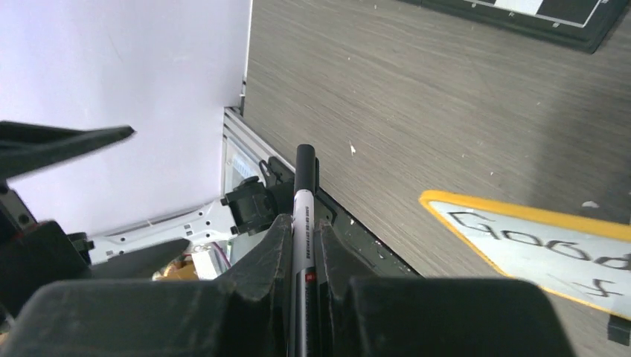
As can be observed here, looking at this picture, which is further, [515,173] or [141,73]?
[141,73]

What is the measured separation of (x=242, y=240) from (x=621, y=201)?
764 mm

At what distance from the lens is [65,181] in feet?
2.08

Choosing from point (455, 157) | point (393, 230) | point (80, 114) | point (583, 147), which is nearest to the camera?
point (583, 147)

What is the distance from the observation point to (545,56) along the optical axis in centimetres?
27.4

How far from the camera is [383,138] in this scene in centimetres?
43.0

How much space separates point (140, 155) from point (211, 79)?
0.750ft

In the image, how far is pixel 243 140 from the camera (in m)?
0.73

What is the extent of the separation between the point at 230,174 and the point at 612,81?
0.74 meters

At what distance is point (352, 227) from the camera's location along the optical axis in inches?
20.39

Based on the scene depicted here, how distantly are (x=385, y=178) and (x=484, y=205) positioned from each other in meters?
0.28

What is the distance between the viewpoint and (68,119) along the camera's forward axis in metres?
0.57

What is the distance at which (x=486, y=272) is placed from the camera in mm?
361

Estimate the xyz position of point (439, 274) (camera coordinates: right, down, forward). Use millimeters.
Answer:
(164, 118, 411)

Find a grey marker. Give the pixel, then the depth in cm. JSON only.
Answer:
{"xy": [303, 216], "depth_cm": 14.1}

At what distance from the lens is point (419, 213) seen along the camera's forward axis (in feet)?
1.36

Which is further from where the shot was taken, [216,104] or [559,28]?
[216,104]

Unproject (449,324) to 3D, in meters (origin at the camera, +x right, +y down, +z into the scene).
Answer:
(0.014, 0.014, 0.032)
